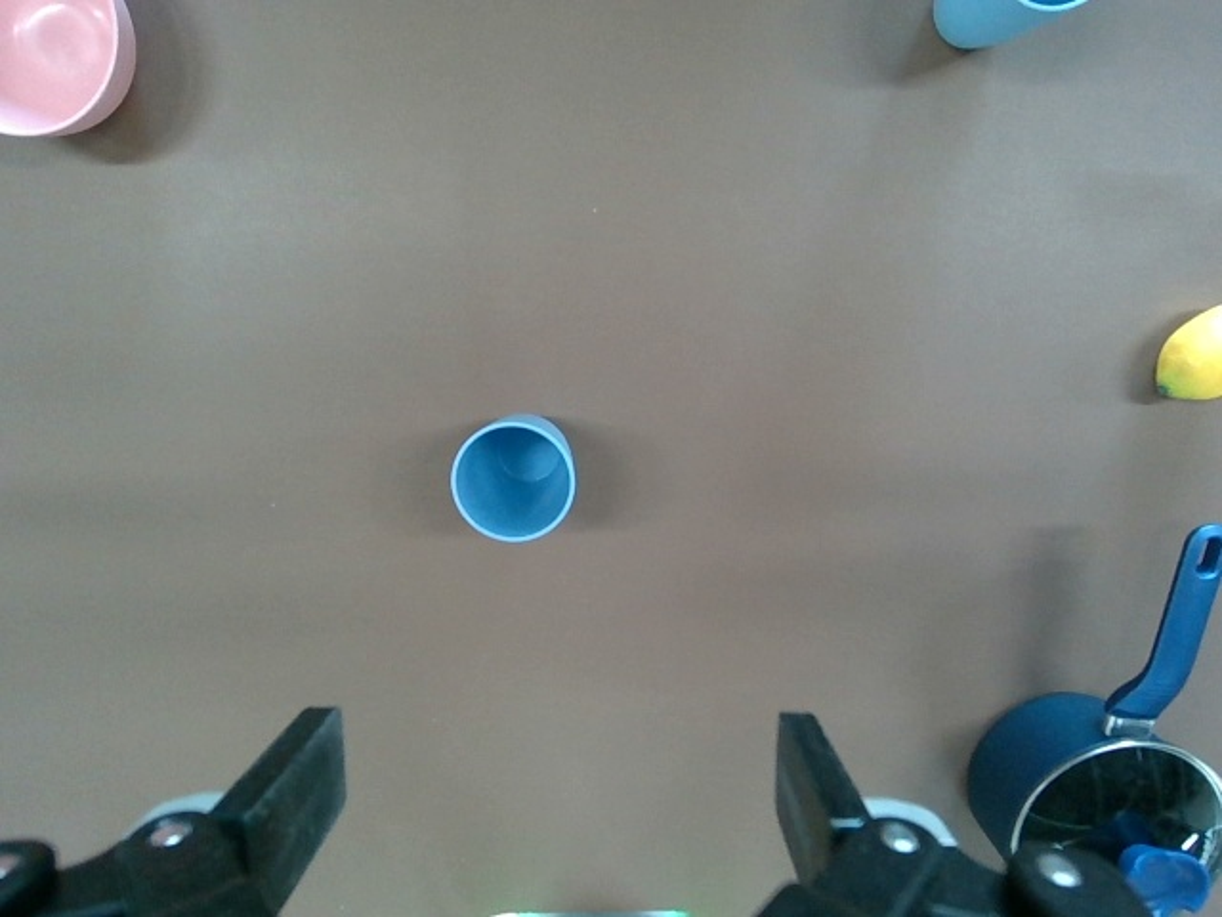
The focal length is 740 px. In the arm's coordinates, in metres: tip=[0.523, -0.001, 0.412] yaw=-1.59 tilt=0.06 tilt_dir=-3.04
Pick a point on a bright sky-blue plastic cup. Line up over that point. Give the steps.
Bright sky-blue plastic cup: at (516, 472)
Spot straight below the gripper: (592, 443)
Error right in the picture ≈ -0.059 m
Error up in the picture ≈ -0.021 m
Picture right, in the arm's axes = (cos(yaw), sin(yaw)) = (cos(-1.59), sin(-1.59)) = (-0.019, -1.000)
Picture up, in the arm's axes = (-sin(yaw), cos(yaw)) = (1.000, -0.019)
Move = error right * picture right + error up * picture up = -0.059 * (-0.019, -1.000) + (-0.021) * (1.000, -0.019) = (-0.020, 0.059) m
New position = tip + move = (0.523, -0.001) + (-0.020, 0.059) = (0.503, 0.058) m
Length of the move = sqrt((-0.020)^2 + 0.059^2) = 0.062 m
Lined up before the move (within 0.02 m)? 0.062 >= 0.02, so no
